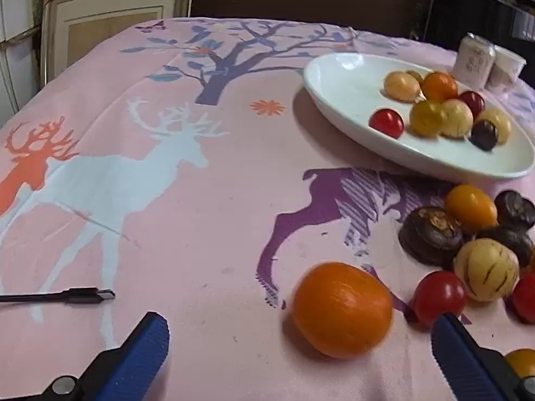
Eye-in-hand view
A gripper closing on the big orange mandarin near (341, 309) needs an opening of about 4.3cm.
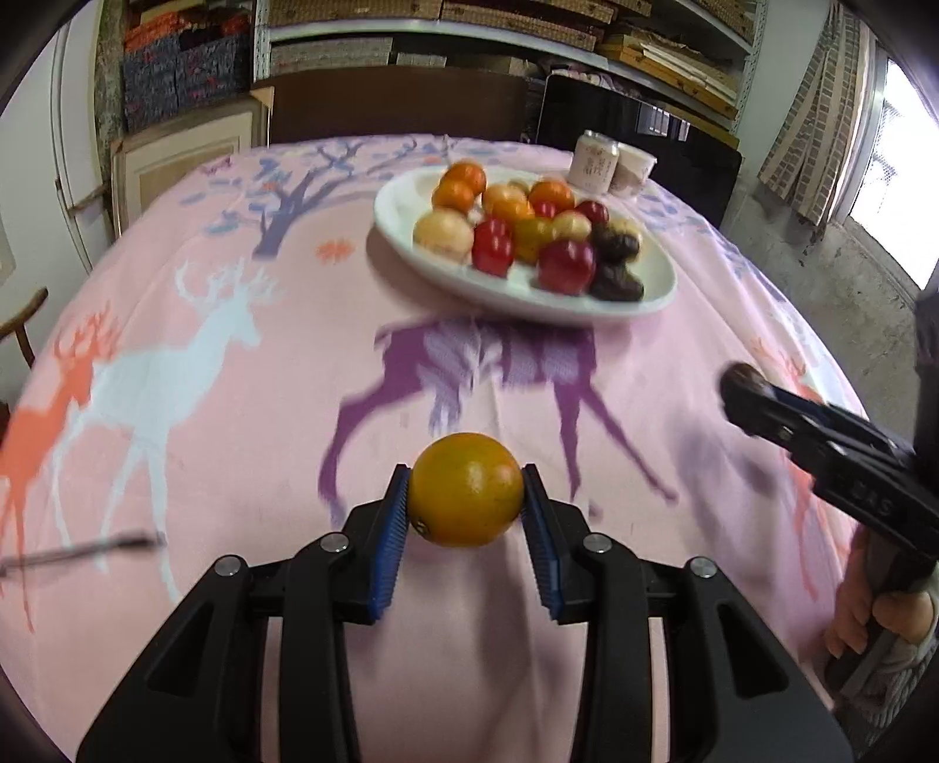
A gripper closing on the orange fruit near (464, 488) needs an opening of about 3.5cm.
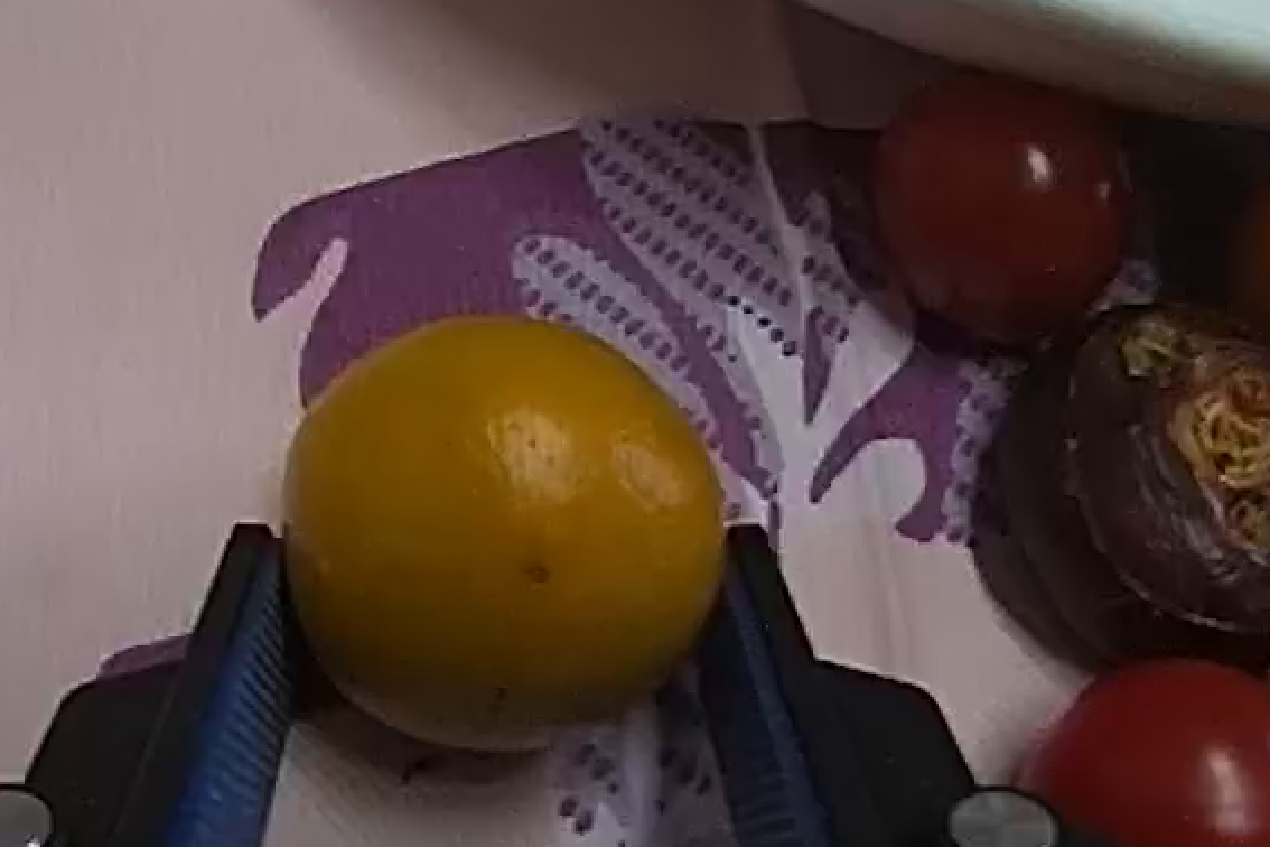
A gripper closing on the orange near (502, 509) needs an opening of about 3.5cm.
